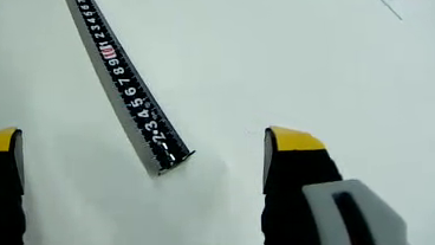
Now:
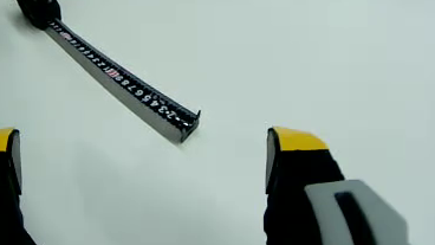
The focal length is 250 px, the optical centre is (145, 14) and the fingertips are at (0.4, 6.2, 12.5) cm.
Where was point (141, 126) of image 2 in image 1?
[118, 135]
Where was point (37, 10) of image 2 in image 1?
out of view
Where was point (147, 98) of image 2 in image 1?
[137, 103]
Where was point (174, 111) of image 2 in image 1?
[164, 134]
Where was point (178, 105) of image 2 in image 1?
[171, 128]
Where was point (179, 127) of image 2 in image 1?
[160, 160]
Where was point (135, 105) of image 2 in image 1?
[119, 108]
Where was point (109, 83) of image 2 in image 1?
[99, 64]
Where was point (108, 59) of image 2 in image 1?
[109, 30]
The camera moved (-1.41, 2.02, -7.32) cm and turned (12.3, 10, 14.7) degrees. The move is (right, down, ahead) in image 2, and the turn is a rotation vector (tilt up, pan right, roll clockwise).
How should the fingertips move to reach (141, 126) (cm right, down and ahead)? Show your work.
Match in image 1: (118, 135)
Lens distortion: large, but it has little effect on this depth
With the camera's turn undone = (118, 135) rotated by (-12.3, -10, -14.7) degrees = (111, 224)
Shift in y = 224 − 126 = 98 px
Pixels from centre = 224 − 14 = 210 px
Depth = (focal length × move down − pixels from centre × move ahead) / shift = (250 × 2.02 − 210 × (-7.32)) / 98 = (505 − (-1537.2)) / 98 = 2042.2 / 98 = 20.8 cm
Right of the camera ≈ -0.3 cm
Down from the camera ≈ 9.9 cm
Offset = (right, down, depth) − fingertips = (-0.3, 9.9, 20.8) − (0.4, 6.2, 12.5) = (-0.7, 3.7, 8.3) cm
Between the fingers? no
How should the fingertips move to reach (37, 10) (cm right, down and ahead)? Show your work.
Match in image 1: out of view, so can't triangulate
Depth by eye ≈ 32.6 cm
Right of the camera ≈ -15.0 cm
Down from the camera ≈ -0.6 cm
Offset = (right, down, depth) − fingertips = (-15.0, -0.6, 32.6) − (0.4, 6.2, 12.5) = (-15.4, -6.8, 20.1) cm
Between the fingers? no
